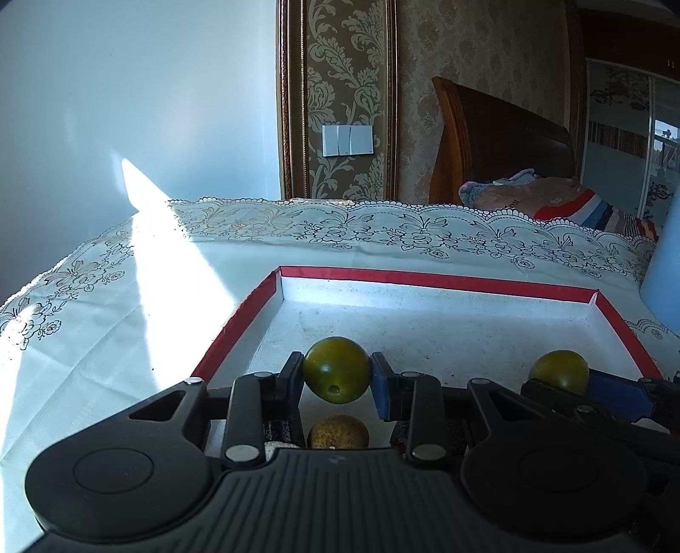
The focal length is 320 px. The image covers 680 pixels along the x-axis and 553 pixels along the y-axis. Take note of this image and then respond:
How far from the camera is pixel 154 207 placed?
0.598 meters

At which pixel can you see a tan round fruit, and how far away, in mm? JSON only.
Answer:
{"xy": [338, 431], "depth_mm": 141}

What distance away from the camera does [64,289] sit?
0.999 feet

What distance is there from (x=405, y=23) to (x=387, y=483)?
1.220 meters

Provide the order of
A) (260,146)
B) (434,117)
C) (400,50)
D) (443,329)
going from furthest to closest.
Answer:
(434,117)
(400,50)
(260,146)
(443,329)

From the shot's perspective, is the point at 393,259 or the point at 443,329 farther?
the point at 393,259

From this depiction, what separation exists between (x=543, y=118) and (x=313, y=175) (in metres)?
1.709

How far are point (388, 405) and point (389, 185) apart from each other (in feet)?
3.224

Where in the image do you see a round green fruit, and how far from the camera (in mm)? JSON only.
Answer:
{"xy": [337, 369], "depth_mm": 133}

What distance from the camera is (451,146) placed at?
1.026 metres

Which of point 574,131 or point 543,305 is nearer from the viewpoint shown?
point 543,305

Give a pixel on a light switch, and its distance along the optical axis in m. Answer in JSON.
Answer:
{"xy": [345, 140], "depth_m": 0.829}

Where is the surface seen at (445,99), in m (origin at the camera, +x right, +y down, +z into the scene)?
(0.399, -0.668, 0.972)

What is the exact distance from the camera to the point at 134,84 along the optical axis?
20.82 inches

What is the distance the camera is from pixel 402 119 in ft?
3.181

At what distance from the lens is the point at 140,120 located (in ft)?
1.910

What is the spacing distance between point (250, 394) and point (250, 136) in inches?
30.89

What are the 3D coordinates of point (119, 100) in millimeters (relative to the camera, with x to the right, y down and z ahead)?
(-509, -430, 527)

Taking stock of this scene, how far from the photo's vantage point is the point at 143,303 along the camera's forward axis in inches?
11.02

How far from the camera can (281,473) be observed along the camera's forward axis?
2.09 inches
